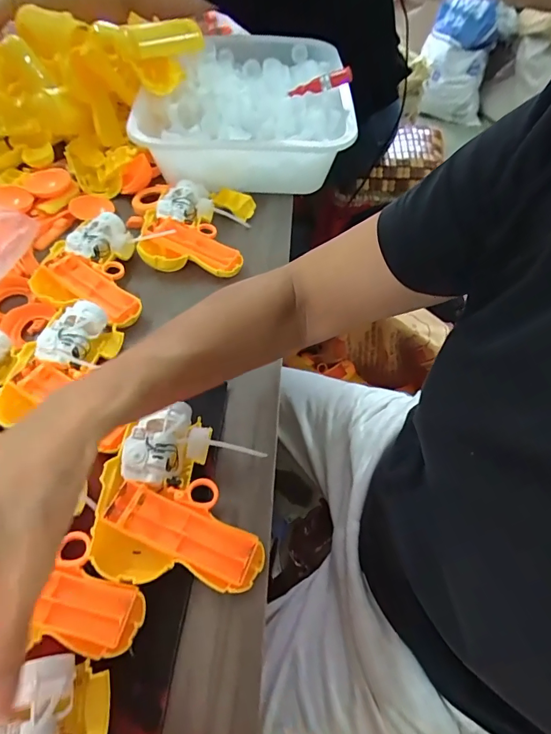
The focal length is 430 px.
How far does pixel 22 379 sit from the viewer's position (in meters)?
0.376

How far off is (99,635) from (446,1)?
259.0 centimetres

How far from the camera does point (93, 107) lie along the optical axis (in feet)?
2.073

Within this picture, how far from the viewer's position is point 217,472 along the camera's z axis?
0.361 m

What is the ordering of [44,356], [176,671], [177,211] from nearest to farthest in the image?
[176,671], [44,356], [177,211]

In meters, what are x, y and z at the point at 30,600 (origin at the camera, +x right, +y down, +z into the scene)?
(-0.115, 0.110, 0.200)

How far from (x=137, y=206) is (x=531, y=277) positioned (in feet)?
1.608

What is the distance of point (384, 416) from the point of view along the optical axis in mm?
531

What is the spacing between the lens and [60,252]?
478 millimetres

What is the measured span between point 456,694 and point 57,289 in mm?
540

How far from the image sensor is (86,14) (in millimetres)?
633

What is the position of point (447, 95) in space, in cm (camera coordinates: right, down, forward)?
(82.1, -129.4, 203.6)

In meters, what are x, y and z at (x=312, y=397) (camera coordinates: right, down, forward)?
(0.050, 0.042, 0.580)

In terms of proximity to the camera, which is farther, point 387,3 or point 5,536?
point 387,3

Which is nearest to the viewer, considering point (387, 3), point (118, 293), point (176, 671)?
point (176, 671)

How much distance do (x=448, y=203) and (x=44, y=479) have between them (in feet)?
0.867

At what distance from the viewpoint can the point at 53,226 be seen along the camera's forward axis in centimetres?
55.2

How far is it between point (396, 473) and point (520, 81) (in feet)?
7.410

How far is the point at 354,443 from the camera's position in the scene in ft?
1.687

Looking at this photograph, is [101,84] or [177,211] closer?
[177,211]

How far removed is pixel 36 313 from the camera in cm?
45.6

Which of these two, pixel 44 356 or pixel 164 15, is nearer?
pixel 44 356

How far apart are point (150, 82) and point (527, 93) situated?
199.8 centimetres
